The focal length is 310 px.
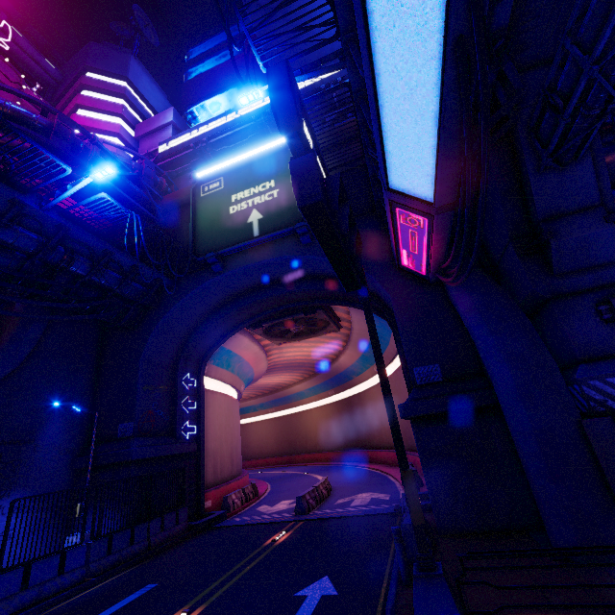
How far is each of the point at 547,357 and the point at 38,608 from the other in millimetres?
15724

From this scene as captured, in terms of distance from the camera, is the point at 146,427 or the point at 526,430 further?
the point at 146,427

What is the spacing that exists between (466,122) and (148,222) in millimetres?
19116

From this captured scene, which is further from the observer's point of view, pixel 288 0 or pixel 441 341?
pixel 441 341

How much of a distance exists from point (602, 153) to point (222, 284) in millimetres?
16159

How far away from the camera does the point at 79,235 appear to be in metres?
12.6

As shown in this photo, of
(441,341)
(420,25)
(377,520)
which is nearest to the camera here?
(420,25)

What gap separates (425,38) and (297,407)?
51.2 metres

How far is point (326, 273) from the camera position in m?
16.5

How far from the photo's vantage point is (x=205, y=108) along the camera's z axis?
126 ft

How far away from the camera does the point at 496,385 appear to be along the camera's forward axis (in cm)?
867

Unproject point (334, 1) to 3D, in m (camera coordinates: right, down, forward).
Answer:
(0.63, -7.00, 7.03)

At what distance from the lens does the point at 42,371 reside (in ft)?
47.5

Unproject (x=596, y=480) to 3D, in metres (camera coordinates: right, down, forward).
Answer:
(6.58, 3.95, 7.01)

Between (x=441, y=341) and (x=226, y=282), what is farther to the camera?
(x=226, y=282)

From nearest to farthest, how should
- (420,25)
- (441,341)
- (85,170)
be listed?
(420,25) → (441,341) → (85,170)

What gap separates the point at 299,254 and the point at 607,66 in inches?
445

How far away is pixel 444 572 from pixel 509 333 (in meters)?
6.18

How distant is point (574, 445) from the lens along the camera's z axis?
7.34 meters

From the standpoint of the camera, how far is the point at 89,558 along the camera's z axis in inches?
415

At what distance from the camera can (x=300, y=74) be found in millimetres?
8656

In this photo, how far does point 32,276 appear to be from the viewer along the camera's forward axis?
12.0 meters

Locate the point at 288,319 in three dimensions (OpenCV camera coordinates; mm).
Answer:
(-1319, 845, 21641)
